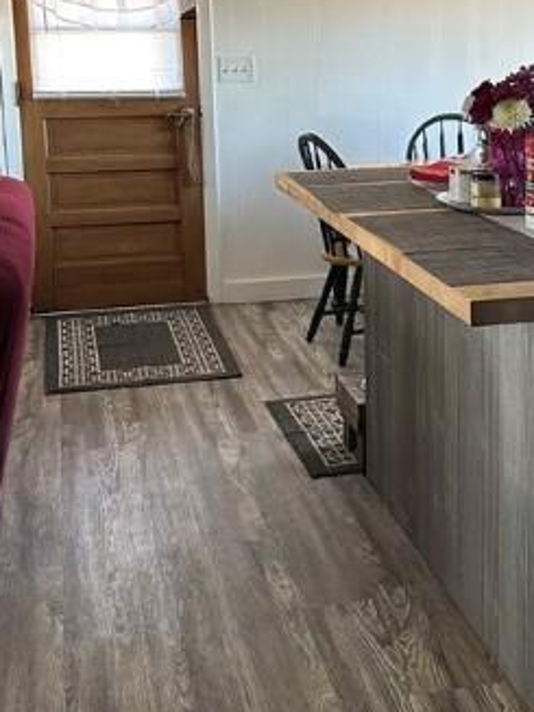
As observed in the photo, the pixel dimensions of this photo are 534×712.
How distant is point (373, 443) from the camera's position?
353 centimetres

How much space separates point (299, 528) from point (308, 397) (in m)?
1.08

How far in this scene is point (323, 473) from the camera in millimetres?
3669

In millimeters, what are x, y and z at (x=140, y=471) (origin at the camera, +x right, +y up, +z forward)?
(-400, -361, 3750)

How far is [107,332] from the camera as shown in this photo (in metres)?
5.27

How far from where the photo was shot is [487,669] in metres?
2.60

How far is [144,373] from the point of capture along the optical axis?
4.69 metres

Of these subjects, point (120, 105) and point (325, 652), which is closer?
point (325, 652)

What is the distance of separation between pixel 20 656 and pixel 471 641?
1041 millimetres

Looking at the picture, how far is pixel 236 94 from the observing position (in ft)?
17.8

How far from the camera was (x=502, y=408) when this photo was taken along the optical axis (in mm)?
2427

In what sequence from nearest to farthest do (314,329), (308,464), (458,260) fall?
(458,260), (308,464), (314,329)

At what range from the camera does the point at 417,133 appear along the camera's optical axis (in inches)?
204

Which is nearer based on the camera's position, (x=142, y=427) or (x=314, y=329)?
(x=142, y=427)

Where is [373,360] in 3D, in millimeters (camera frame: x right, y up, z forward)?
(325, -10, 3435)

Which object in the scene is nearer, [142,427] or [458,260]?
[458,260]

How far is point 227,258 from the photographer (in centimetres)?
565

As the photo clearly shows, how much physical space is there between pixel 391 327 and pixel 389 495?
1.70ft

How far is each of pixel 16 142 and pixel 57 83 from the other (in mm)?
339

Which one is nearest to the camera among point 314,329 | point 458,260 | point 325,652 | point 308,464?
point 458,260

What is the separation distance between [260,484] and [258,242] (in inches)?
88.4

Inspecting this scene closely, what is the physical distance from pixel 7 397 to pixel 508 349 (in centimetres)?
117

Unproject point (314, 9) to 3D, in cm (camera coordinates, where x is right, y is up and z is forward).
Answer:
(23, 169, 538)
